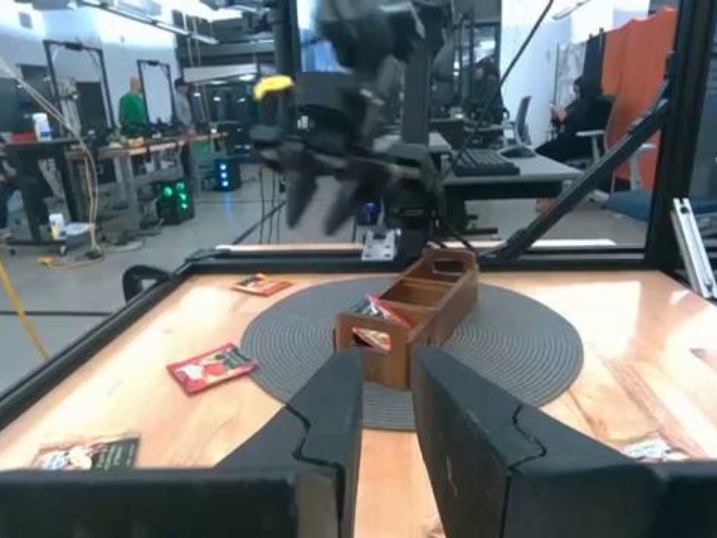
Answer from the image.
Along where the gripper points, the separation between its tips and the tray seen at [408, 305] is 388 mm.
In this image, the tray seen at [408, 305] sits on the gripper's right.
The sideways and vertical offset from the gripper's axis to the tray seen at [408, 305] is 66 mm right and 156 mm down.
